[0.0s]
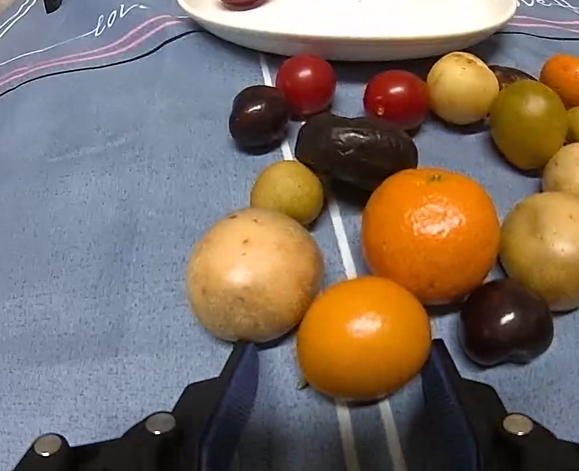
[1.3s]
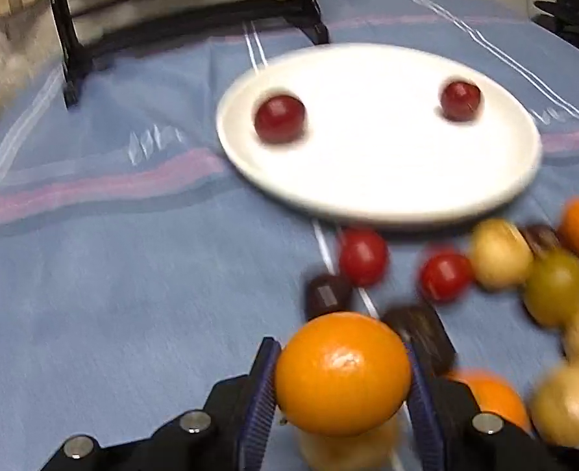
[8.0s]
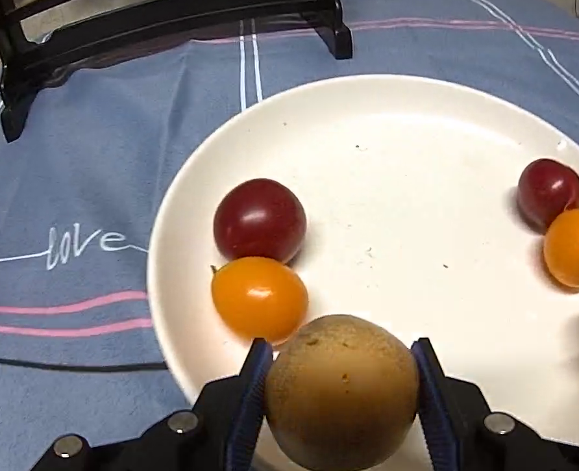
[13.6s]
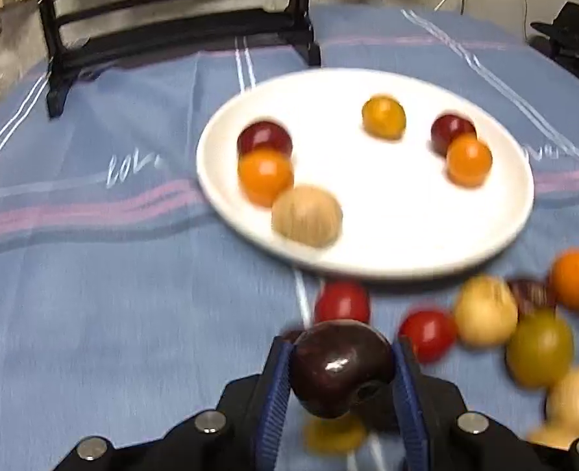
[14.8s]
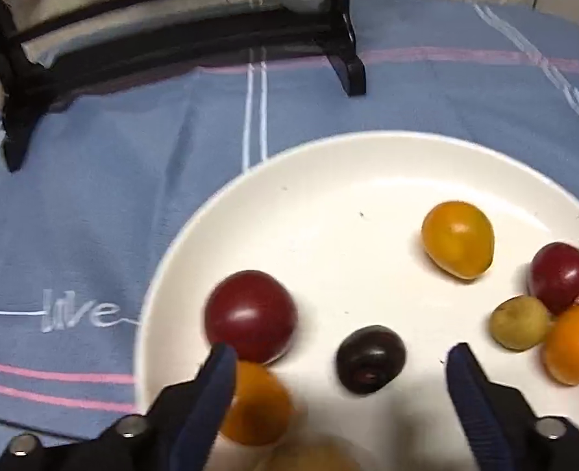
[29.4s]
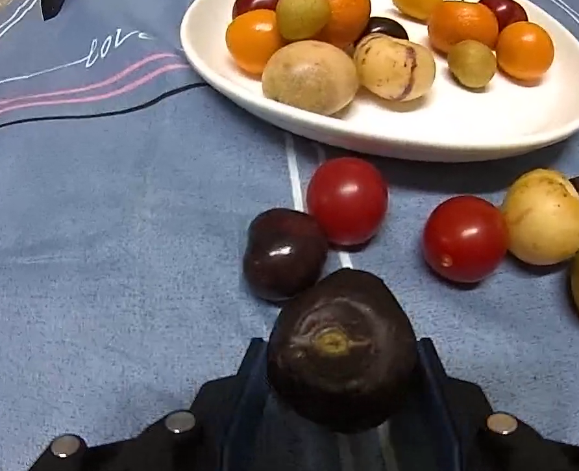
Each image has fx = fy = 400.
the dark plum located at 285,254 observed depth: 12.5 cm
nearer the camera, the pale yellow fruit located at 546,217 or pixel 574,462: pixel 574,462
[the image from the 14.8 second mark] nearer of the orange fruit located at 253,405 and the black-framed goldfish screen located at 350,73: the orange fruit
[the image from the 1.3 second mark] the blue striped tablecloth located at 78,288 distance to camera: 23.4 cm
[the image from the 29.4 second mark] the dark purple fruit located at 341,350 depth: 10.4 cm
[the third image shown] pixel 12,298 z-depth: 19.3 cm
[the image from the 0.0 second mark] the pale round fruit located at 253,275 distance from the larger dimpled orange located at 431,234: 5.2 cm
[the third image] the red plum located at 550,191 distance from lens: 17.4 cm
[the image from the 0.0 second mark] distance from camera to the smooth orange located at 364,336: 9.7 cm
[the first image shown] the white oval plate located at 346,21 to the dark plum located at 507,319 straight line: 22.9 cm
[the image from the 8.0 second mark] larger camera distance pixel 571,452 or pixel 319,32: pixel 319,32
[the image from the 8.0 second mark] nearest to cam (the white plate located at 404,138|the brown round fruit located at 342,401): the brown round fruit
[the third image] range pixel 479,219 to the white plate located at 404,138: 7.4 cm
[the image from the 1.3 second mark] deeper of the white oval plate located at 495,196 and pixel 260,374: the white oval plate located at 495,196
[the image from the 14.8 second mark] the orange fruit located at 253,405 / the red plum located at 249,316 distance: 3.6 cm
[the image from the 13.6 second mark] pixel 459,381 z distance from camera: 19.0 cm
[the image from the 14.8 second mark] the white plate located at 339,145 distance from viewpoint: 23.4 cm
